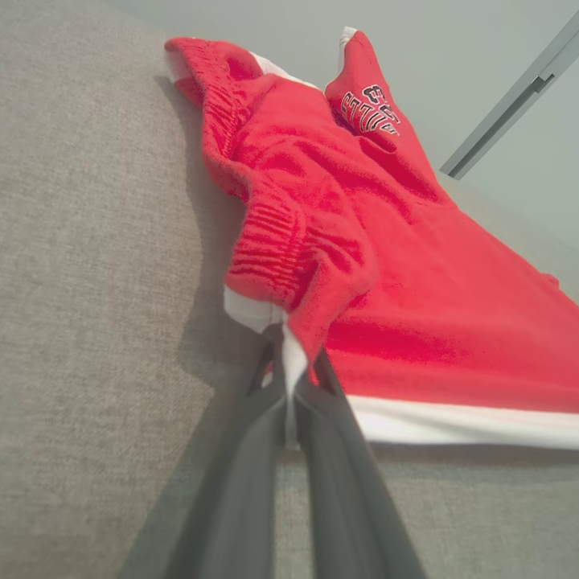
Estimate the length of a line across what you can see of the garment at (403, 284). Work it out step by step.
Real size ~ 28.0 cm
Edges: (170, 41), (558, 446)
Size in the image = sqrt((558 - 170)**2 + (446 - 41)**2) = 561 px
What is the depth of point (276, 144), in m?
0.190
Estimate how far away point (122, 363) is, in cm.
11.5
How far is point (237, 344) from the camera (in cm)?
13.9
